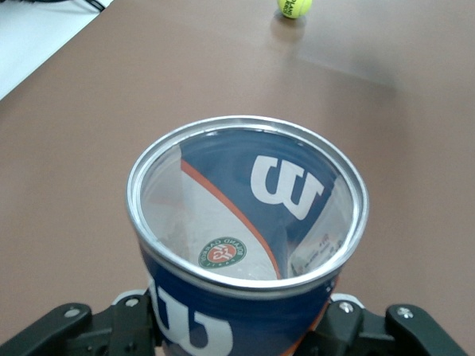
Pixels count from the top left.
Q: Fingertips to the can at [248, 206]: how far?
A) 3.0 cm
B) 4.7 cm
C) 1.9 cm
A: B) 4.7 cm
